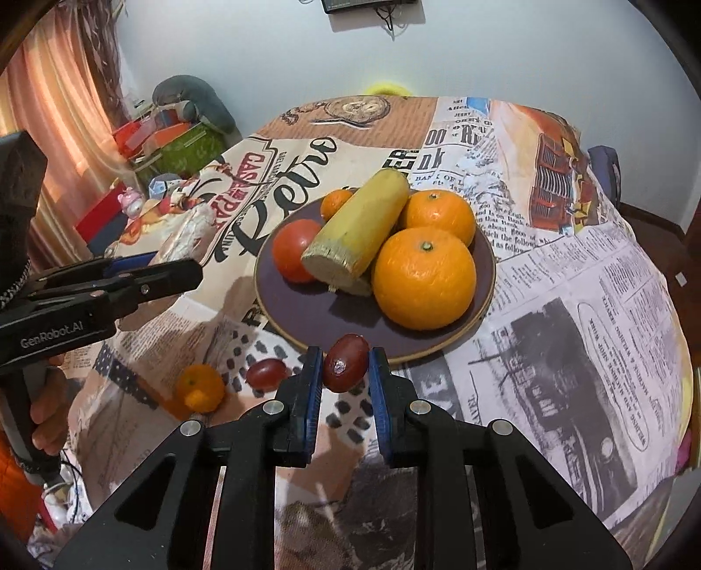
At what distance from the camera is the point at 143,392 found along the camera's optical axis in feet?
0.56

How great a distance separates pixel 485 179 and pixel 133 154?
1718 mm

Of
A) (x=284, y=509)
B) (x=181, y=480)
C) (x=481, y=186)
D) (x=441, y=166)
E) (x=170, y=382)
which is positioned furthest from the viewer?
(x=441, y=166)

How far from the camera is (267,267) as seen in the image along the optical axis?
0.723 ft

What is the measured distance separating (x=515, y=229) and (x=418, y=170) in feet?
0.53

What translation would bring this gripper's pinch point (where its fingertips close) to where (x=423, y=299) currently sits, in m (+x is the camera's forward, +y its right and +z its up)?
(0.014, 0.043, 0.031)

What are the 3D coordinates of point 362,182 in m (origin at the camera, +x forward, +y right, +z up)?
(0.327, 0.025, 0.137)

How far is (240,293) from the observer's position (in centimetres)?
23.6

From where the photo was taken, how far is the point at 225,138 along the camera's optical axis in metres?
1.36

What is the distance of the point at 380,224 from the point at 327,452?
0.460 feet

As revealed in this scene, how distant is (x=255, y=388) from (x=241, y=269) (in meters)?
0.13

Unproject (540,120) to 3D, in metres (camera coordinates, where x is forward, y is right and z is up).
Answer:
(0.310, 0.349, 0.299)

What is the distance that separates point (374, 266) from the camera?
0.536 ft

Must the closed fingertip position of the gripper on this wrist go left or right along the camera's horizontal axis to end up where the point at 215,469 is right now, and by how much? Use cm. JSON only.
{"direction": "left", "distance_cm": 3.9}

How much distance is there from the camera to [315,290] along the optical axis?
8.37 inches

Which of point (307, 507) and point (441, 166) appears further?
point (441, 166)

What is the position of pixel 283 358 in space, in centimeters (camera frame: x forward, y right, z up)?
(18.5, -4.2, -4.8)

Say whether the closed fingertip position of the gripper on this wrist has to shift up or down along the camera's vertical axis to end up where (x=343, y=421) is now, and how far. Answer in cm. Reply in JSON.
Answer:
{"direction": "down", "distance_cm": 4.1}

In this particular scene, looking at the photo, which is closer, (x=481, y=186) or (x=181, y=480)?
(x=181, y=480)

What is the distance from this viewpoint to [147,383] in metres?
0.18

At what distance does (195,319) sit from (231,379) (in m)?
0.09

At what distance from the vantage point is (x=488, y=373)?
0.490ft

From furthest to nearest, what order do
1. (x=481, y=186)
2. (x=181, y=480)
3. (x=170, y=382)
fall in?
(x=481, y=186) → (x=170, y=382) → (x=181, y=480)

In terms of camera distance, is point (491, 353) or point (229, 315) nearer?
point (491, 353)

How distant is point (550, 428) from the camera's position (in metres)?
0.11

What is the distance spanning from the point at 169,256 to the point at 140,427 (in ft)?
0.45

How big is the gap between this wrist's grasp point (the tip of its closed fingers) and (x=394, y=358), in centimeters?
3.8
